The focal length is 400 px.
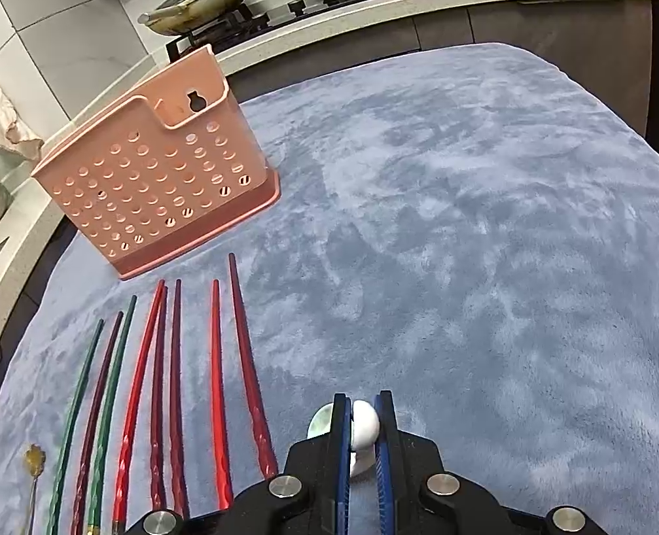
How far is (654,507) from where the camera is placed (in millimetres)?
102

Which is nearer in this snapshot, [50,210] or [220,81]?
[220,81]

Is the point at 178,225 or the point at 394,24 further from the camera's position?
the point at 394,24

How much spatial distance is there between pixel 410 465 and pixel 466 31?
0.898 metres

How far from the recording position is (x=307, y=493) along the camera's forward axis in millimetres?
68

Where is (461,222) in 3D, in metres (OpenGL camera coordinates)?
(0.083, 0.030, -0.248)

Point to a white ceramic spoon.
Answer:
(360, 424)

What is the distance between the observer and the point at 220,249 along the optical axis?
1.067 ft

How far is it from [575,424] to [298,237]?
0.219m

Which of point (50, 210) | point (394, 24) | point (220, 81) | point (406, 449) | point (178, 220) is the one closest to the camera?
point (406, 449)

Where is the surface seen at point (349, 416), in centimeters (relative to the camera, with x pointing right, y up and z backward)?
(0.5, -4.1, -10.8)

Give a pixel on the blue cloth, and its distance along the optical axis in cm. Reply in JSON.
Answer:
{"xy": [524, 259], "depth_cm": 21.2}

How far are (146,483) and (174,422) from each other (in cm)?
4.4

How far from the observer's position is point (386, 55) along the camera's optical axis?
780mm

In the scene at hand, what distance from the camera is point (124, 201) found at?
313mm

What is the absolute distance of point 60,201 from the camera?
30.3 centimetres

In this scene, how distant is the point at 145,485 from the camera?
204 millimetres

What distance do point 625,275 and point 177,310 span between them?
302 millimetres

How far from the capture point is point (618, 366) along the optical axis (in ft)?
0.493
